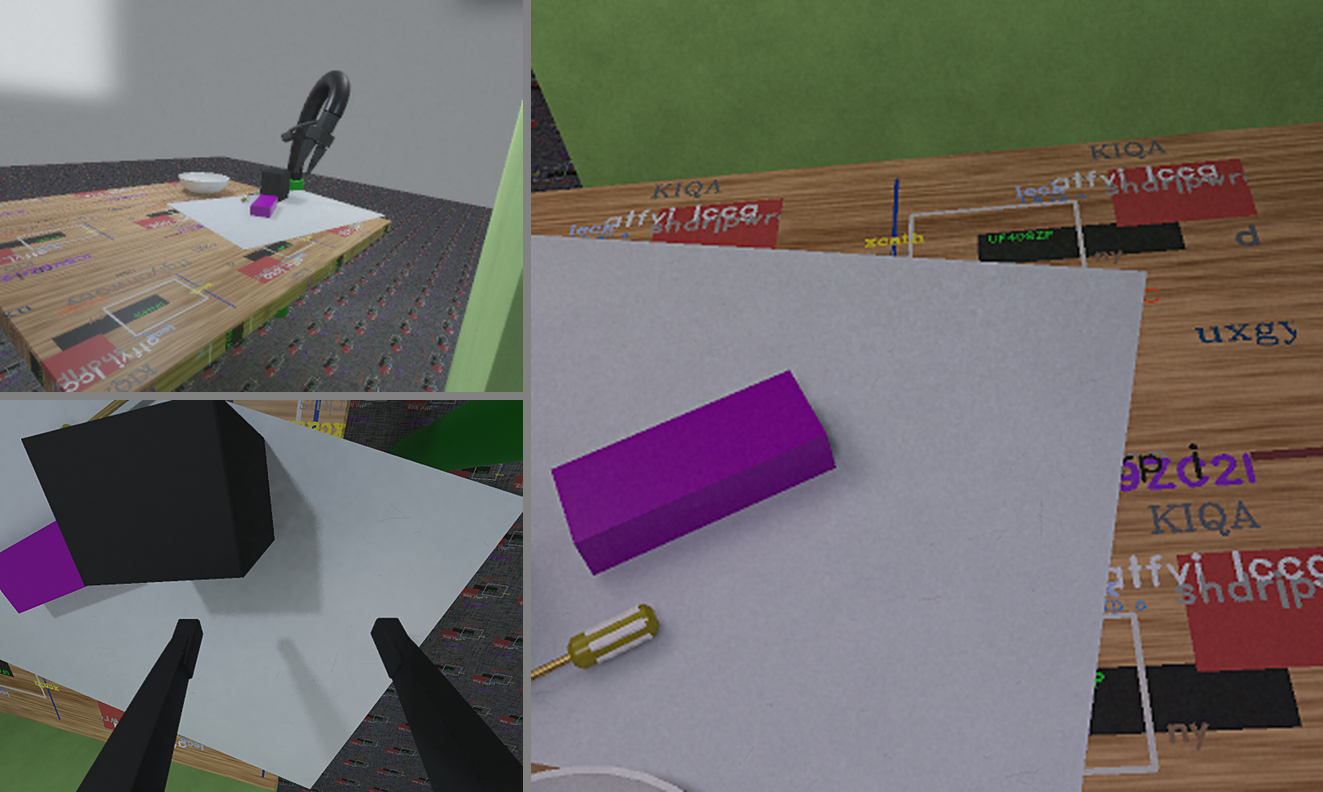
[request] In this image, is the block @ [38, 570] less than 100mm from the tips of the fingers?
a. Yes
b. No
[reply] b
[request] In this image, is the box @ [158, 493] less than 200mm from the tips of the fingers?
a. Yes
b. No
[reply] a
